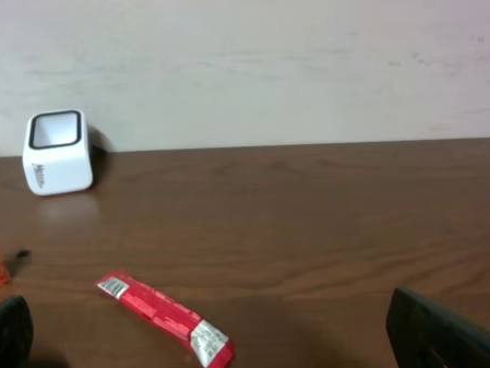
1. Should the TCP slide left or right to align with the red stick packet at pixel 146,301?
Left.
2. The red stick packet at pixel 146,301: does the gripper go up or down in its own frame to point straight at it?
Down.
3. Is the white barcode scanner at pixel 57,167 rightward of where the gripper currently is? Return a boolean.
False
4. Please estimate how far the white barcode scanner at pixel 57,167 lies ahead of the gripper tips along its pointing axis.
About 0.375 m.
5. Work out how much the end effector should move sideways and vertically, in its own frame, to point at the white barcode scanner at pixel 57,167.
Left: 0.199 m, then down: 0.093 m.
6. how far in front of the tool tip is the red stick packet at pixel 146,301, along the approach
About 0.162 m.
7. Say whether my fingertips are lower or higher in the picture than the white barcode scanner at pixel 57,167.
Lower.
